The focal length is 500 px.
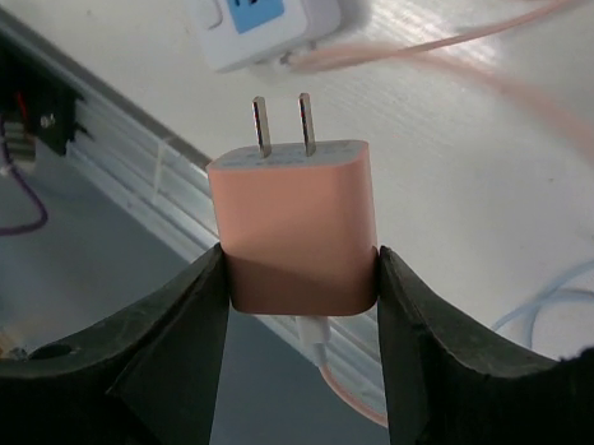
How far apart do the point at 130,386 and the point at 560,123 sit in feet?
0.66

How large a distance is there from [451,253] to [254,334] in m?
0.19

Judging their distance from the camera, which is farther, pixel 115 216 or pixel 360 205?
pixel 115 216

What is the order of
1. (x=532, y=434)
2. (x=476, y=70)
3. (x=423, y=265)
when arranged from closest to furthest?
(x=532, y=434), (x=476, y=70), (x=423, y=265)

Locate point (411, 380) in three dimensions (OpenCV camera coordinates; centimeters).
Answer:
(2.0, 2.7, 8.7)

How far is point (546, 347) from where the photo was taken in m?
0.25

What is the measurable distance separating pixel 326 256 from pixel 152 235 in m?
0.34

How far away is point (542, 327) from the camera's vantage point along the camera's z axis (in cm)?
25.1

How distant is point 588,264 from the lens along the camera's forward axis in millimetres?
224

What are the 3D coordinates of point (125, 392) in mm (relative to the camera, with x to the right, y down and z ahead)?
(-23, 23, 71)

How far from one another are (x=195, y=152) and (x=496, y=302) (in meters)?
0.22

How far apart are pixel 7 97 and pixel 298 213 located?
0.42 metres

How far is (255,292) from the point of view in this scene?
0.449ft

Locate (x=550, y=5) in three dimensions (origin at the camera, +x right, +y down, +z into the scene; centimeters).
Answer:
(10.2, -8.7, 19.1)

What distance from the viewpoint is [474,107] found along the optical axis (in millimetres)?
226

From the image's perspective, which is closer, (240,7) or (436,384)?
(436,384)

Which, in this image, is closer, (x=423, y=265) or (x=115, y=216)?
(x=423, y=265)

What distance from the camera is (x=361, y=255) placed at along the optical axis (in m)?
0.13

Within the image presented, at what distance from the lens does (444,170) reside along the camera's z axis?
24.9 centimetres

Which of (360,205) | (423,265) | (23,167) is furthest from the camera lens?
(23,167)

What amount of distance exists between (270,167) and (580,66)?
0.487 ft

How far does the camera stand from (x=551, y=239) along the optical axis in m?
0.23

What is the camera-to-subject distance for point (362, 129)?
0.27 m
